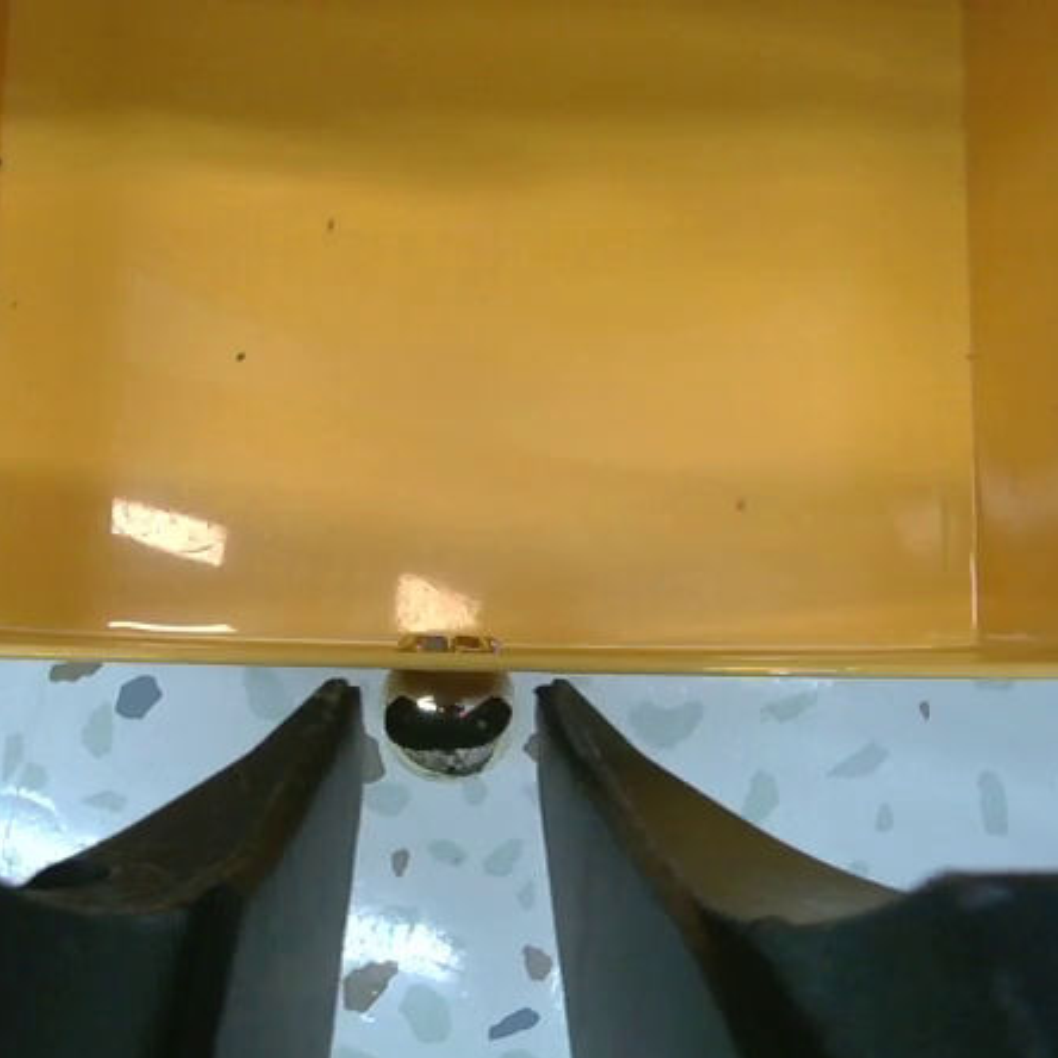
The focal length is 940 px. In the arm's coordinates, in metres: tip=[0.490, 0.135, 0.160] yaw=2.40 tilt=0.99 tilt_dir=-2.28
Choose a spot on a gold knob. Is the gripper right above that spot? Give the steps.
Gold knob: pixel (449, 718)
Going straight down, the gripper lands at: (446, 699)
Error right in the picture ≈ 0.001 m
Error up in the picture ≈ -0.003 m
Picture right, in the arm's axes = (cos(yaw), sin(yaw)) = (cos(2.40), sin(2.40)) = (-0.737, 0.675)
Picture up, in the arm's axes = (-sin(yaw), cos(yaw)) = (-0.675, -0.737)
Move = error right × picture right + error up × picture up = 0.001 × (-0.737, 0.675) + (-0.003) × (-0.675, -0.737) = (0.001, 0.003) m
New position = tip + move = (0.490, 0.135) + (0.001, 0.003) = (0.491, 0.138) m
Length of the move = √(0.001² + 0.003²) = 0.003 m
Lined up (within 0.02 m)? 0.003 < 0.02, so yes
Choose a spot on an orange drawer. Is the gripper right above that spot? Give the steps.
Orange drawer: pixel (484, 358)
Going straight down, the gripper lands at: (446, 699)
Error right in the picture ≈ 0.005 m
Error up in the picture ≈ 0.076 m
Picture right, in the arm's axes = (cos(yaw), sin(yaw)) = (cos(2.40), sin(2.40)) = (-0.737, 0.675)
Picture up, in the arm's axes = (-sin(yaw), cos(yaw)) = (-0.675, -0.737)
Move = error right × picture right + error up × picture up = 0.005 × (-0.737, 0.675) + 0.076 × (-0.675, -0.737) = (-0.055, -0.053) m
New position = tip + move = (0.490, 0.135) + (-0.055, -0.053) = (0.435, 0.082) m
Length of the move = √((-0.055)² + (-0.053)²) = 0.076 m
Lined up (within 0.02 m)? 0.076 ≥ 0.02, so no
